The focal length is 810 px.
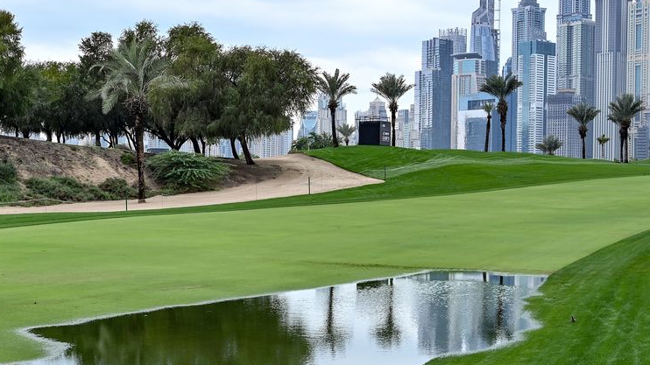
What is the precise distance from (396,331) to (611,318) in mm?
2966

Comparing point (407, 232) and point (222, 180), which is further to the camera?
point (222, 180)

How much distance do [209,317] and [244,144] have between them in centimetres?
5495

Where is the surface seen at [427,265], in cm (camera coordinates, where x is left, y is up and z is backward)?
(-225, -185, -1840)

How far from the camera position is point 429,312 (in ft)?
43.0

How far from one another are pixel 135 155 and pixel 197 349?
54.5 metres

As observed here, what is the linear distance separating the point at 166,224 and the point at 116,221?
8.51 ft

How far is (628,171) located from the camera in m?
64.8

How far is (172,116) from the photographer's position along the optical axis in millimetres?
66656

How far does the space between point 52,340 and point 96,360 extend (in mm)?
1289

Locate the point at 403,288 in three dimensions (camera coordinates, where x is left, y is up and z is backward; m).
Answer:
(-1.45, -1.98, -15.44)

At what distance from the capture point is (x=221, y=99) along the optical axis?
64.3m

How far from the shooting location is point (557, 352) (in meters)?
9.77

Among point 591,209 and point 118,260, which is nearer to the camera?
point 118,260

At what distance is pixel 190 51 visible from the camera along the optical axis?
68493 millimetres

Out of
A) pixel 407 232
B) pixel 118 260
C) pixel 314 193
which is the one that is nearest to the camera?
pixel 118 260

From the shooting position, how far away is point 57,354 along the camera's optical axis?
9.81 meters

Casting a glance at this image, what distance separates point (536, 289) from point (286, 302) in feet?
15.9

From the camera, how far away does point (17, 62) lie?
6136 cm

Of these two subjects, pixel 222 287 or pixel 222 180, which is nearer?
pixel 222 287

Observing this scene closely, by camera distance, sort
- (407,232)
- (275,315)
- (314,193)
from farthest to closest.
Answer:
(314,193)
(407,232)
(275,315)

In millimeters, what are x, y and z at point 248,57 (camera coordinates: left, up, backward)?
(6198, 10100, -65297)

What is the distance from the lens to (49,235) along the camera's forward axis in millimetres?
24068
